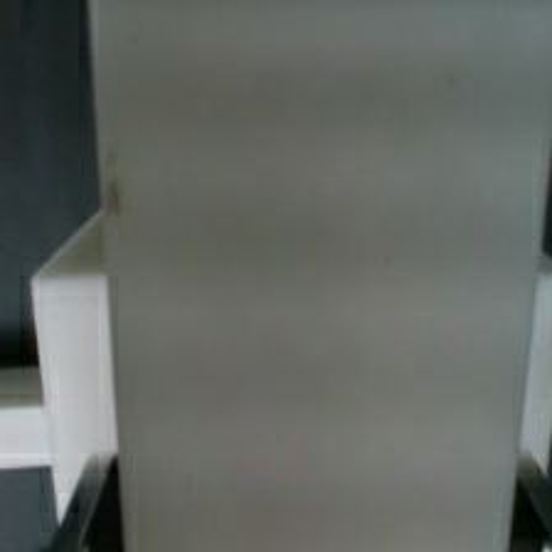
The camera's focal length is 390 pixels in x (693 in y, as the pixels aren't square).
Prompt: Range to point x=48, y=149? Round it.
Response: Approx. 21 cm

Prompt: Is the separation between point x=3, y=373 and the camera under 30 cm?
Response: Yes

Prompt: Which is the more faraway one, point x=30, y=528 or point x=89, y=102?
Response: Point x=30, y=528

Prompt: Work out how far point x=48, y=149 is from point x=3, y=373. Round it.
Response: Approx. 8 cm

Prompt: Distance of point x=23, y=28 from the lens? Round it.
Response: Approx. 20 cm

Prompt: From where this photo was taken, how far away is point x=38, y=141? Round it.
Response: Approx. 21 cm

